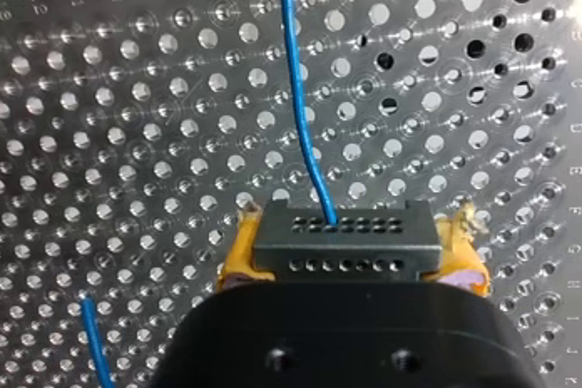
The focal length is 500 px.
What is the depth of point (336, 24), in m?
0.22
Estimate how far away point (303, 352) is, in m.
0.08
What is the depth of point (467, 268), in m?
0.12
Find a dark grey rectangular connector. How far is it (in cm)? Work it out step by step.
Pixel: (382, 243)
Endpoints: (256, 240), (439, 240)
Span in the image = 439 − 256 = 183 px
Actual span ≈ 4.4 cm
Distance = focal length × actual span / span in the image = 500 × 4.4 / 183 = 12.0 cm
